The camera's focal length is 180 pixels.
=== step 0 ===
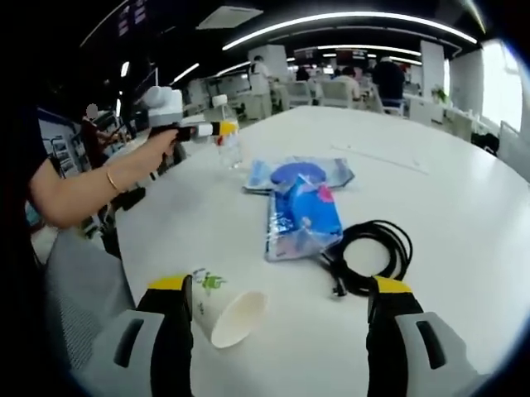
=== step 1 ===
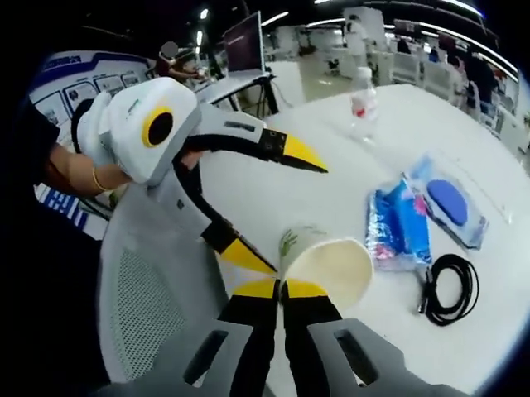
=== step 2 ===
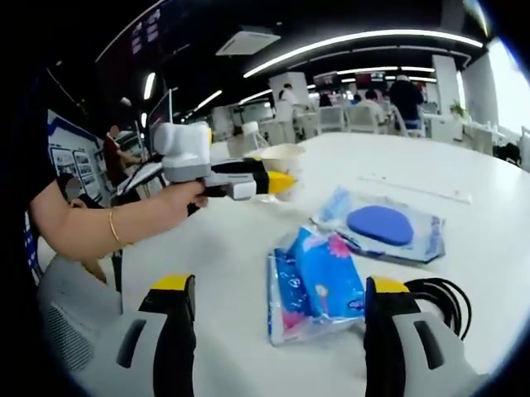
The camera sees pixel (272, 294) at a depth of 7.3 inches.
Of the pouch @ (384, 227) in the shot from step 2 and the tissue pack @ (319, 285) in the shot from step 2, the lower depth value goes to the tissue pack.
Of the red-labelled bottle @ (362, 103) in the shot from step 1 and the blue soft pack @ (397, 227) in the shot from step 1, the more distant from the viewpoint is the red-labelled bottle.
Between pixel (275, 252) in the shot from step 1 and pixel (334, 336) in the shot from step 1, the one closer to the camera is pixel (334, 336) in the shot from step 1.
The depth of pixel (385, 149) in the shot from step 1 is 13.0 inches.
